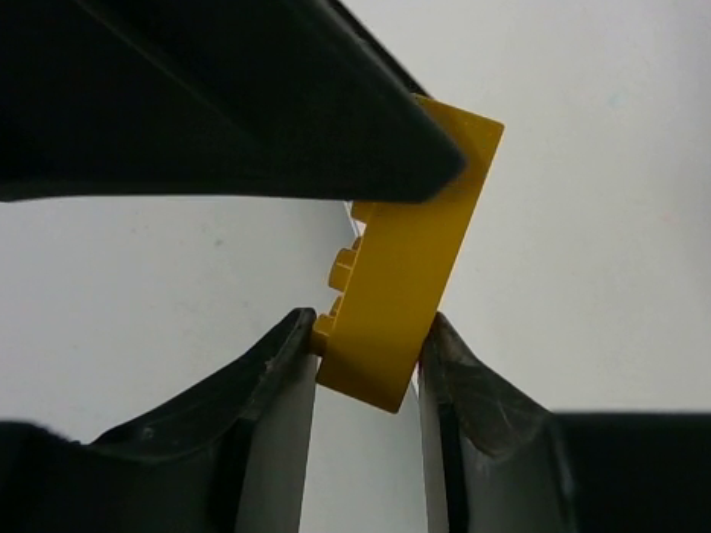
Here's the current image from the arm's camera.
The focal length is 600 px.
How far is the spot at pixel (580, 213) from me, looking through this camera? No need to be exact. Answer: ~35 cm.
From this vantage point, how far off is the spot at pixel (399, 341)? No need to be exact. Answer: ~12 cm.
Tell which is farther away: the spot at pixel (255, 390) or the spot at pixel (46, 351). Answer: The spot at pixel (46, 351).
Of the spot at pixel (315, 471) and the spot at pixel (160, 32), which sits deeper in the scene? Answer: The spot at pixel (315, 471).
